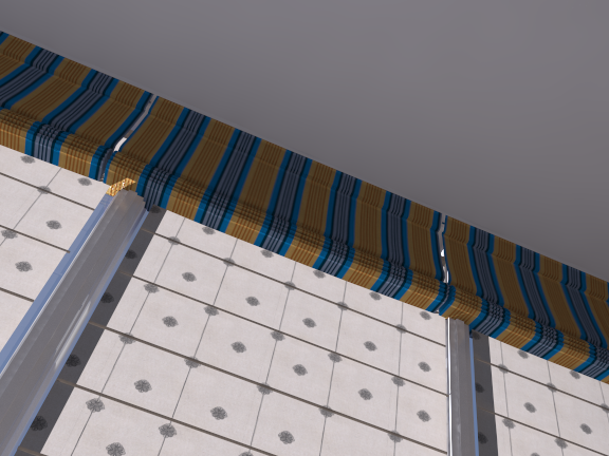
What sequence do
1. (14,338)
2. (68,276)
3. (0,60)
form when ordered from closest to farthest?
(68,276) → (0,60) → (14,338)

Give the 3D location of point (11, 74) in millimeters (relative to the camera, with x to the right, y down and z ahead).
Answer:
(-1300, -687, 4303)

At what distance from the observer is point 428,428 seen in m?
3.48

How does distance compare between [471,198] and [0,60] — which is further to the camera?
[471,198]

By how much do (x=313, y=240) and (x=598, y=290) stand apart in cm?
170

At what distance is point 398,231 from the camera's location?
4.47m

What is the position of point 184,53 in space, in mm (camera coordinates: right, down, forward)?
(-578, -848, 4598)

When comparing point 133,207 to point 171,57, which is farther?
point 171,57

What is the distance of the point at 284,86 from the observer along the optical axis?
182 inches

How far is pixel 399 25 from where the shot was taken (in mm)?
4523

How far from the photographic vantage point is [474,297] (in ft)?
13.3

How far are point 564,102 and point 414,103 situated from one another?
75 centimetres

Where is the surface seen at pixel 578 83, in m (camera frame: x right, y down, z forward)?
(1.37, -0.72, 4.58)

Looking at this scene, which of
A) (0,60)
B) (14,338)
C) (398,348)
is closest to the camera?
(398,348)

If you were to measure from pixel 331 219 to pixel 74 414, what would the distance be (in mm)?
1688

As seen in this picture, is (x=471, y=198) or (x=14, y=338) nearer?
(x=471, y=198)

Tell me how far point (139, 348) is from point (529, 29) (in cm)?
250

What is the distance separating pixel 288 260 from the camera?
4.03 meters

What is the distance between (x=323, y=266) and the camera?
402cm

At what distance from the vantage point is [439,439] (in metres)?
3.45

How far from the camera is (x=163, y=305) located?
349 centimetres

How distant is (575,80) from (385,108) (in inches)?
37.9

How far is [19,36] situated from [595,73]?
9.16 ft
